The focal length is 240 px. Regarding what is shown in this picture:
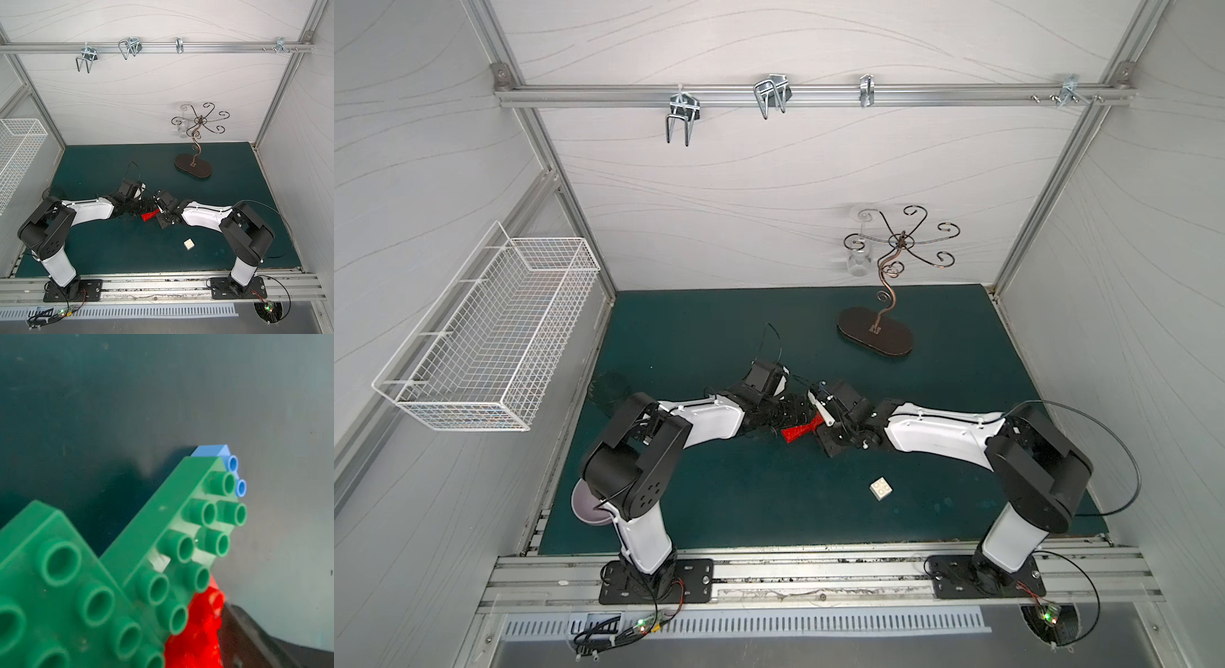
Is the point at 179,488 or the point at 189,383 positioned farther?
the point at 189,383

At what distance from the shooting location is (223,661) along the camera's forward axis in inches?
4.06

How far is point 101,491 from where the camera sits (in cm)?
10.3

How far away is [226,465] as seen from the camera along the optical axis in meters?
0.119

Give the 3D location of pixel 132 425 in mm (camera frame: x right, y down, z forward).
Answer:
(-17, -33, 110)

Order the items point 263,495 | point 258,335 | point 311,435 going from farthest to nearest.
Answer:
1. point 311,435
2. point 263,495
3. point 258,335

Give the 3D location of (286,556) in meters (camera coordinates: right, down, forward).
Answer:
(0.109, 0.047, 0.251)

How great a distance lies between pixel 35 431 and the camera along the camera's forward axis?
0.081 metres

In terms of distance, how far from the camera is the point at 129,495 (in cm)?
11.4

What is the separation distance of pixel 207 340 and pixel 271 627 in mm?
229

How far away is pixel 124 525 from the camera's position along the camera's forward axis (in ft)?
0.374

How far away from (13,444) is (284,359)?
0.717 feet

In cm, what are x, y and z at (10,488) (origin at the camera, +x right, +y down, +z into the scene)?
(-5.4, -0.4, 7.7)

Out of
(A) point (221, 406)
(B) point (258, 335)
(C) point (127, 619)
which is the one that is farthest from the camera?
(B) point (258, 335)

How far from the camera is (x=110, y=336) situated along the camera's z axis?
9.7 cm

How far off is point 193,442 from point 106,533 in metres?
0.071

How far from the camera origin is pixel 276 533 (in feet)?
0.758

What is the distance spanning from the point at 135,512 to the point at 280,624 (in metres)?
0.212

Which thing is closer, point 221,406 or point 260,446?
point 221,406

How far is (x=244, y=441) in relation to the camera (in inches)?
7.05

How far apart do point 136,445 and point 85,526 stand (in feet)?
0.139

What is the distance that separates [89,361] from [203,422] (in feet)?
0.249

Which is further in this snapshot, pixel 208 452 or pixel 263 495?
pixel 263 495
